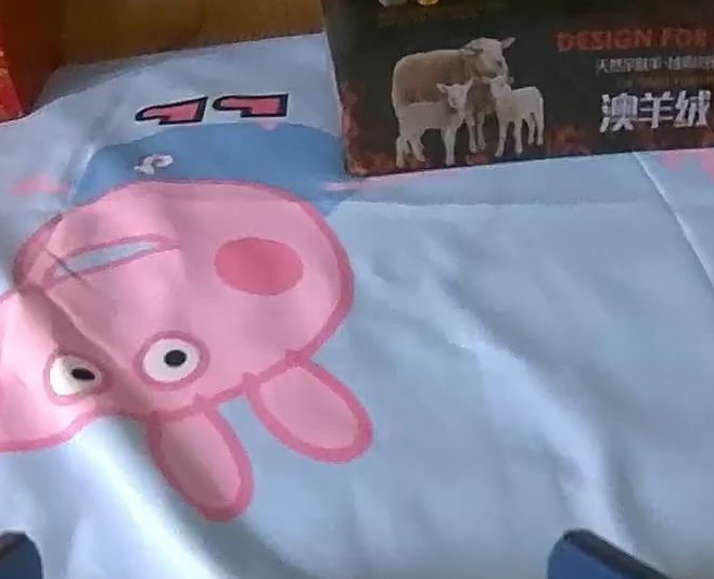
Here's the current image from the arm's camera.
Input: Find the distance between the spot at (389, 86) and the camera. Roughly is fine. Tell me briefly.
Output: From the viewpoint of this photo, the spot at (389, 86) is 30cm away.
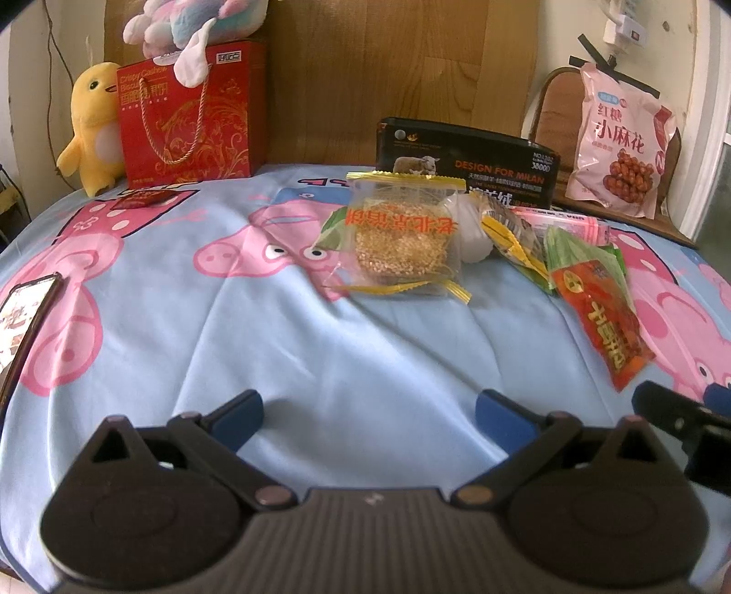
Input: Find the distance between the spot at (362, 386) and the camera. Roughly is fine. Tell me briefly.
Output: From the viewpoint of this photo, the spot at (362, 386) is 16cm away.
